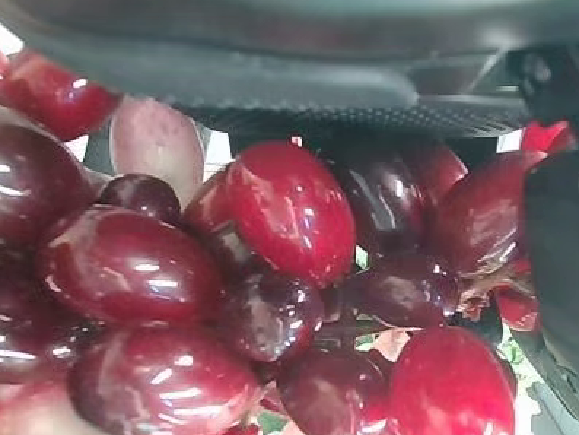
> Work out how far the spot at 315,15 is from the camera's viewpoint. Roughly is fine. Say it as you would aloud.
Two inches.
> Length of the straight line joining the spot at 158,384 and the spot at 512,62? Roughly is fine. Say it as you would aloud.
Three inches.
> What distance is the spot at 31,416 from the camera at? Roughly is fine. Say it as you would aloud.
Three inches.
> How far is it from the spot at 51,399 over to the spot at 397,31? Roughly is fine. Say it as you would aloud.
Three inches.
> Distance of the spot at 489,359 from the lens? Roughly is fine. Say it as you would aloud.
Three inches.
> Next, the distance between the spot at 315,15 and the spot at 31,416. Roughly is fine. Say it as you would aloud.
Three inches.
